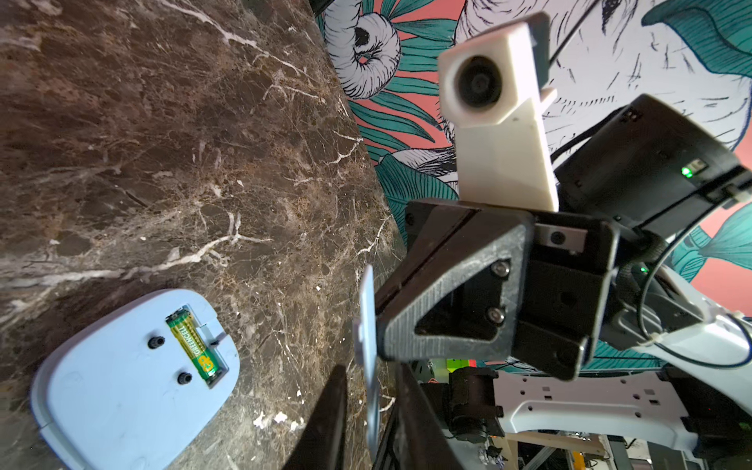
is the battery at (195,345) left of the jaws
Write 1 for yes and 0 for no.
1
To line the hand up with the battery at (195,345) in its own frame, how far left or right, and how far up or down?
0.123 meters left, 0.066 meters down
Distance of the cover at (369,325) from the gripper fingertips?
0.024 meters
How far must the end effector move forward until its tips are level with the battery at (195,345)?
0.070 meters
